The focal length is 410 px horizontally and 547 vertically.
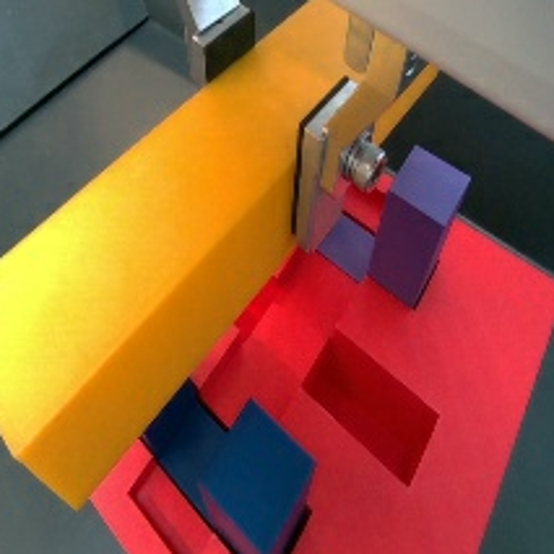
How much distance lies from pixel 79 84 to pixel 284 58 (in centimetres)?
35.3

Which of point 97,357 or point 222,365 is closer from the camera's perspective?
point 97,357

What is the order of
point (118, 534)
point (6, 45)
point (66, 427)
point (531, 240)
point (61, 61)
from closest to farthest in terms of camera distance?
point (66, 427) < point (118, 534) < point (531, 240) < point (6, 45) < point (61, 61)

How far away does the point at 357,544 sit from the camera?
0.602 feet

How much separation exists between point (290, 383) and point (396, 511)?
0.070 meters

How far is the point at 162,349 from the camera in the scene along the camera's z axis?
0.367ft

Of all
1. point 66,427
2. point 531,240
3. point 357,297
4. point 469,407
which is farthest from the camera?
point 531,240

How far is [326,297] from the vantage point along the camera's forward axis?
252mm

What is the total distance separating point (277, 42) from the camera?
0.155 m

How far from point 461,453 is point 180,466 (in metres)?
0.138

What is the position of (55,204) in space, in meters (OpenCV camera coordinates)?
(-0.194, -0.048, 0.341)

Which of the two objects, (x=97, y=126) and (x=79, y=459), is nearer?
(x=79, y=459)

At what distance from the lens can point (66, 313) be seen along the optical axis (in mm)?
98

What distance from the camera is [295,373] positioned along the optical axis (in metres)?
0.230

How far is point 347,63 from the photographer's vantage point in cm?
14.3

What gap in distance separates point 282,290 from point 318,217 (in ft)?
0.387

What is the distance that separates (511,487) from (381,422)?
7.9 centimetres

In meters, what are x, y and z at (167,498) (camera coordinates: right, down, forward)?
(-0.054, 0.082, 0.199)

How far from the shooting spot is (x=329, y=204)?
5.53 inches

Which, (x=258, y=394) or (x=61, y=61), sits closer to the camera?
(x=258, y=394)

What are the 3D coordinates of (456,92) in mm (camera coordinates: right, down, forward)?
(130, -101, 301)

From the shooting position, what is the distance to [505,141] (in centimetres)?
29.6

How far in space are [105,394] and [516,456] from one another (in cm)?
25.4
